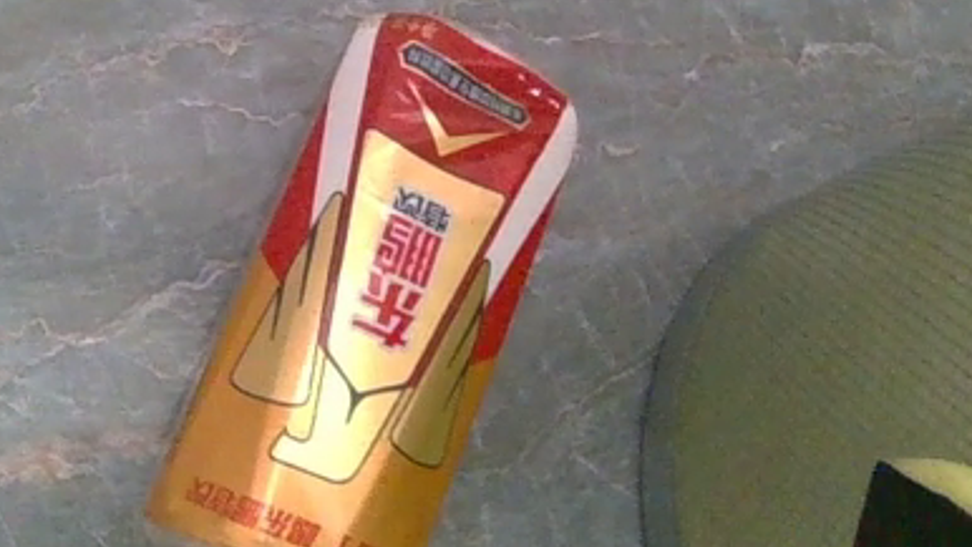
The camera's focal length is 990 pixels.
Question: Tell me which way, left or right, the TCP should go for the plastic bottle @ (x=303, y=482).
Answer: With the gripper as reference, the plastic bottle @ (x=303, y=482) sits to the left.

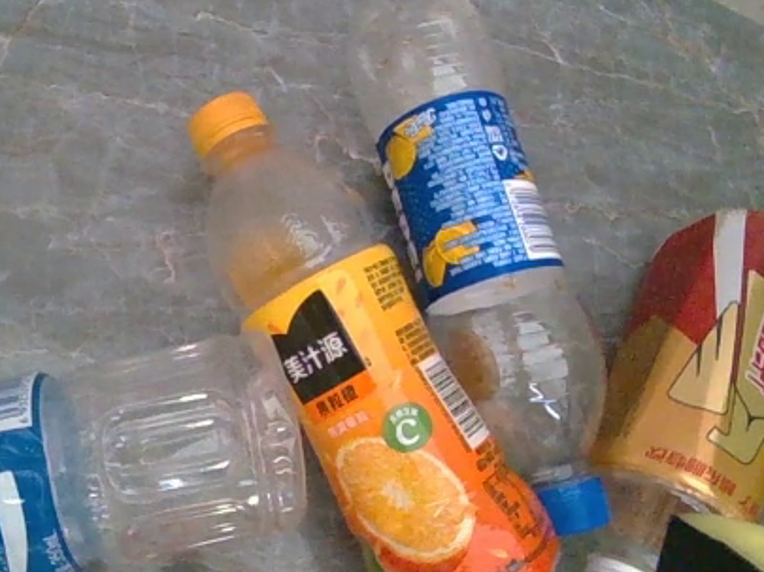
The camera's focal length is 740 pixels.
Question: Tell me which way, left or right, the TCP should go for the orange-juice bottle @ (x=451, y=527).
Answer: With the gripper as reference, the orange-juice bottle @ (x=451, y=527) sits to the right.

